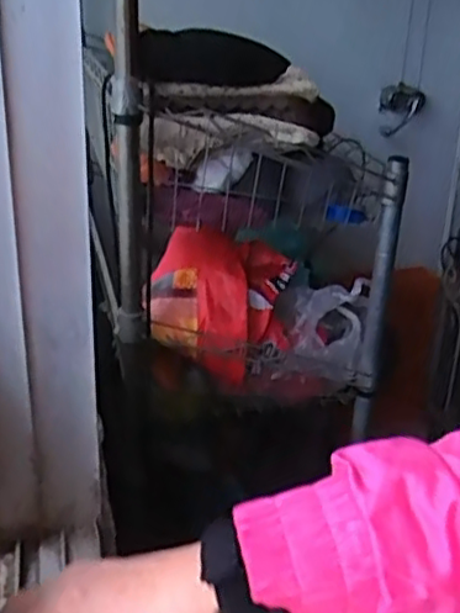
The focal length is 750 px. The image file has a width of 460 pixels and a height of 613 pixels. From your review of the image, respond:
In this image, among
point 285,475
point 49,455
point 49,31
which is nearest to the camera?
point 49,31

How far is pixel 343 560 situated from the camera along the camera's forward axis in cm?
35.4

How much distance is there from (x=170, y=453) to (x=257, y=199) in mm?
356

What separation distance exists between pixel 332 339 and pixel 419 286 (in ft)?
2.522

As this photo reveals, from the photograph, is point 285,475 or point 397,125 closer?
point 285,475

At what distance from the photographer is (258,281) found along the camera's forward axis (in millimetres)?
979

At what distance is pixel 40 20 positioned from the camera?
420 mm

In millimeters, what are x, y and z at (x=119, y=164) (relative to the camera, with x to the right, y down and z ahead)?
(-117, -150, 792)

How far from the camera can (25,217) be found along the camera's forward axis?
47.0 cm

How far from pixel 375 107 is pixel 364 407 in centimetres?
78.9

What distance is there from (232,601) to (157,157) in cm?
57.4

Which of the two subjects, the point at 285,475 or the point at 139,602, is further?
the point at 285,475

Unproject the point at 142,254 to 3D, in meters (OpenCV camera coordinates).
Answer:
(-0.100, -0.059, 0.853)

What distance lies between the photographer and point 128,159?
30.99 inches

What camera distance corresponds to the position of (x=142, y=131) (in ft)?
2.548

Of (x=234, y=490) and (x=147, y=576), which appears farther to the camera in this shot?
(x=234, y=490)

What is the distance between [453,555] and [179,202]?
0.556 meters

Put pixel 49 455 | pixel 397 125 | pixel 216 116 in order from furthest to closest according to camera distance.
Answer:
1. pixel 397 125
2. pixel 216 116
3. pixel 49 455

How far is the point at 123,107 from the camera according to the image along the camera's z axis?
75.1 cm

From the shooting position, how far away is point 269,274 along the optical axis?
3.208 feet

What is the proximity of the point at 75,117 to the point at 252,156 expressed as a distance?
399 millimetres

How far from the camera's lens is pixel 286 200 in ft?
2.826

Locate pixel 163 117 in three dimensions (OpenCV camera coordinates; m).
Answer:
(-0.068, -0.192, 0.763)
